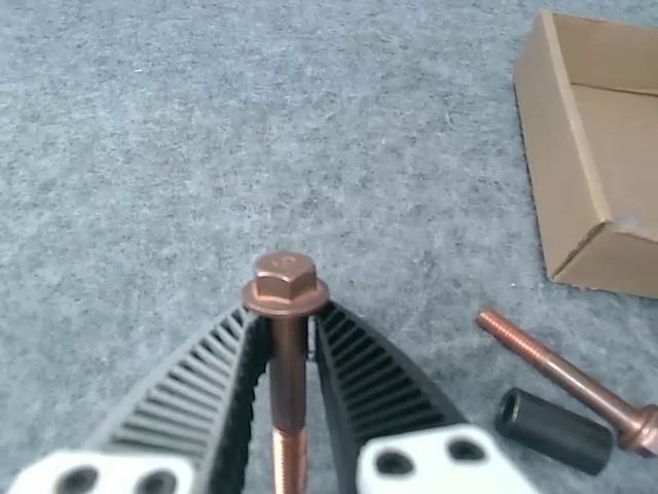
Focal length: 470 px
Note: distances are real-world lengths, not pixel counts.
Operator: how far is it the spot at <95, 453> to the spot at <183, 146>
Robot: 16.6 centimeters.
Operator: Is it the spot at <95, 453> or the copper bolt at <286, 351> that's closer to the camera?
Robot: The spot at <95, 453>.
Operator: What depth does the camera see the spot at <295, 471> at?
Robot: 13.4 centimeters.
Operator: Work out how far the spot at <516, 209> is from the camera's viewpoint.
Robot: 22.3 centimeters.
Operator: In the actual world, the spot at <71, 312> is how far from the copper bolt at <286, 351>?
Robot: 10.2 centimeters.
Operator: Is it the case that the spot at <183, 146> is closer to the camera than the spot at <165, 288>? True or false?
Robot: False.
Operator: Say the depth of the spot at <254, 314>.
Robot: 11.7 centimeters.
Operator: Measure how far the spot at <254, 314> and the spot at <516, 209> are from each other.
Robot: 15.6 centimeters.
